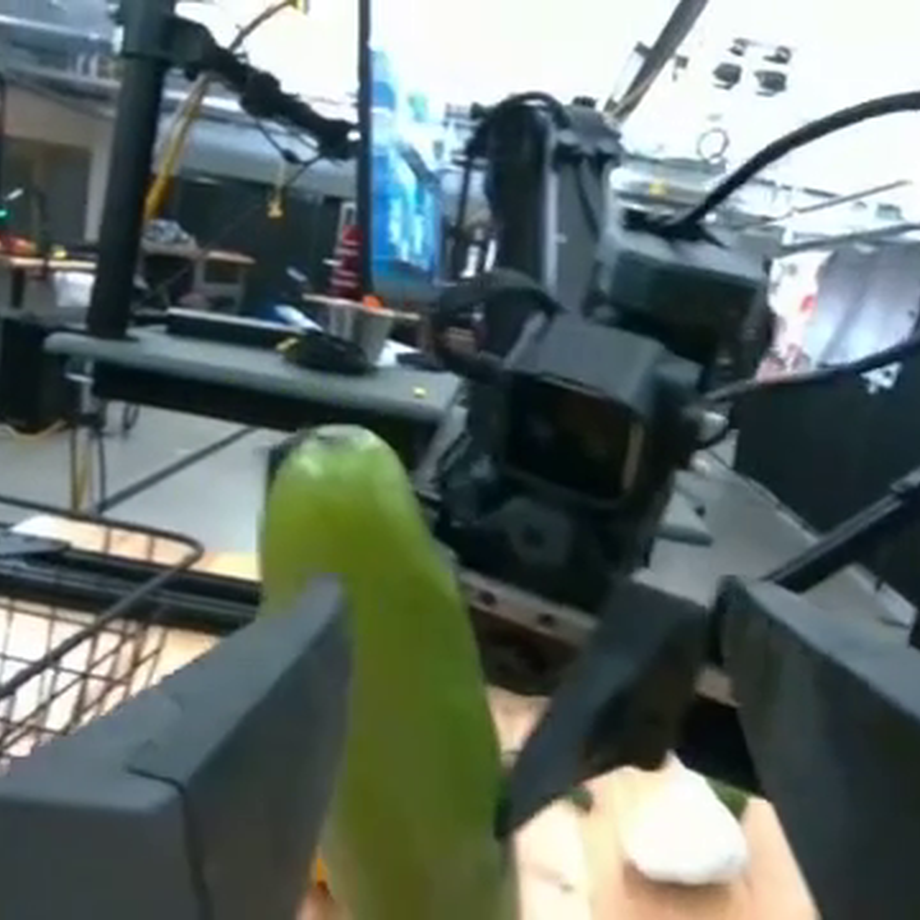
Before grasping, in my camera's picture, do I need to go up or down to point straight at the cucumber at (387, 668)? Down.
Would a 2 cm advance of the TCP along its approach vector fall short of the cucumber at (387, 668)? Yes.
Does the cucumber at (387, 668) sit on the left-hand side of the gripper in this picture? Yes.
